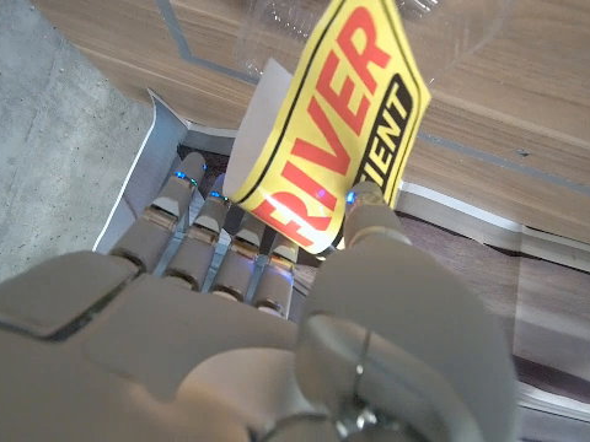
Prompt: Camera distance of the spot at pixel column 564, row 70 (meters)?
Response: It's about 0.224 meters away.

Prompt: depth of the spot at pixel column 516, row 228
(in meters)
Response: Estimated at 0.563 meters.

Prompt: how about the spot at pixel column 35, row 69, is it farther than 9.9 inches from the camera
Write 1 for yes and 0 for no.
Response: 1

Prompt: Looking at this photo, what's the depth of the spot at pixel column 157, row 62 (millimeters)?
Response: About 383 millimeters.

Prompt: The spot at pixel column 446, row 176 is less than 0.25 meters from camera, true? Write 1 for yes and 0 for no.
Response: 0

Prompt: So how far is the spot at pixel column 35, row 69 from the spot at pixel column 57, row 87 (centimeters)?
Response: That's roughly 4.6 centimeters.

